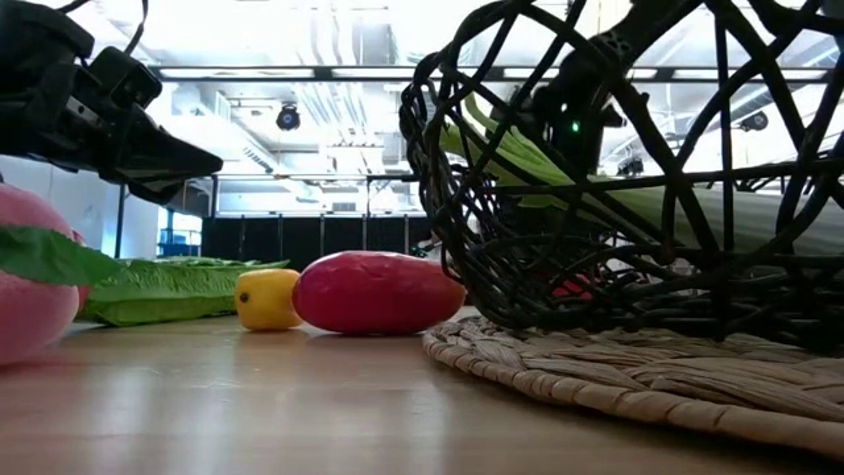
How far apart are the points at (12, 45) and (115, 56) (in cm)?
7.8
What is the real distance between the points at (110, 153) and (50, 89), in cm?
6.2
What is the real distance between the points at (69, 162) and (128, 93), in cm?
8.0
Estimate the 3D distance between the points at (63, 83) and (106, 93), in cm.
7.9
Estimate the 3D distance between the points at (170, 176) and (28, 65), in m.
0.15
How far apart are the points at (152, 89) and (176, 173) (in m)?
0.10
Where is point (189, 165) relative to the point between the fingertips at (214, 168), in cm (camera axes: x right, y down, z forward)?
-1.7, -0.1, -1.0
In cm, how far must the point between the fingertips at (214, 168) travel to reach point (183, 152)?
2.7
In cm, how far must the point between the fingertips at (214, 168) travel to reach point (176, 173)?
3.1
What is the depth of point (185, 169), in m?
0.38
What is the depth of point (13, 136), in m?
0.36
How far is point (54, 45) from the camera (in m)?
0.38
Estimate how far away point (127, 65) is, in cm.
38.2
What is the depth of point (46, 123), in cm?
29.5
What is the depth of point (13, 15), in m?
0.37
